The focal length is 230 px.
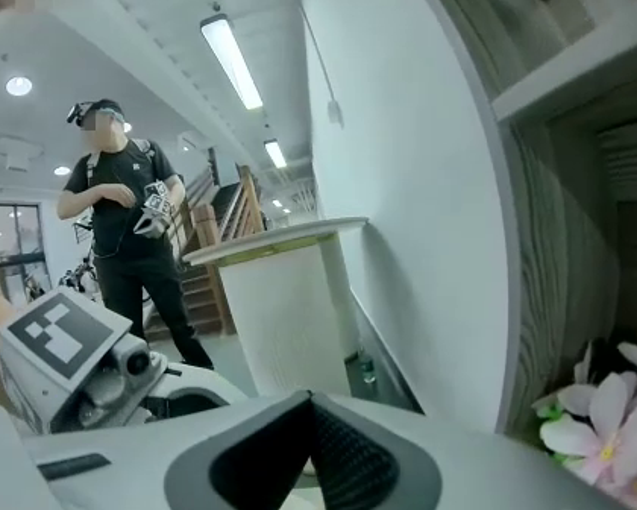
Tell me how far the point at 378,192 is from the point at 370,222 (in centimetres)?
23.8

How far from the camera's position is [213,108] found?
230.0 centimetres

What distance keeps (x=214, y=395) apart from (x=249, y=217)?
3442 mm

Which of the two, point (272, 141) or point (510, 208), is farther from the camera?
point (272, 141)

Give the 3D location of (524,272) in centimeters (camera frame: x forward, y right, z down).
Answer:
(10.5, 11.7, 0.8)

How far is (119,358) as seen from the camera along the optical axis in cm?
11.0

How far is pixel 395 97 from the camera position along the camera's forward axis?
1.532ft

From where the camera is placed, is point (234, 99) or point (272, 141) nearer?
point (234, 99)

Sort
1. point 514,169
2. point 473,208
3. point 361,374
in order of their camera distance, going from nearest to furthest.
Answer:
point 514,169
point 473,208
point 361,374

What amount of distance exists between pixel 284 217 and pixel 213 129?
2.940 metres

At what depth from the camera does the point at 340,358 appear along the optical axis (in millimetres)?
608

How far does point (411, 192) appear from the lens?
1.748 feet

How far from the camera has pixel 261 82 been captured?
2.144 meters

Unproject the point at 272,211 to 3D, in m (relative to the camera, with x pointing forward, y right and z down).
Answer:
(5.231, -1.072, -1.014)

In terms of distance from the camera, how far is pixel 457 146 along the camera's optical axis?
32.0 cm

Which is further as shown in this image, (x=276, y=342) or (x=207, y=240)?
(x=207, y=240)

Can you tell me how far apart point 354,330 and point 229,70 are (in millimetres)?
2097

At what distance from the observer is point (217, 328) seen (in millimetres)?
2058

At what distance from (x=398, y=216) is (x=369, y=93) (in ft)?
1.249

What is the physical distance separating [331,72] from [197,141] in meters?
5.345

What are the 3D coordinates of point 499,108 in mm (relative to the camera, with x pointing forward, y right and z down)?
(93, 96, -79)

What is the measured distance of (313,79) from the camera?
4.951 feet

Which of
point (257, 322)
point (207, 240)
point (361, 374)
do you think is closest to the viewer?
point (257, 322)
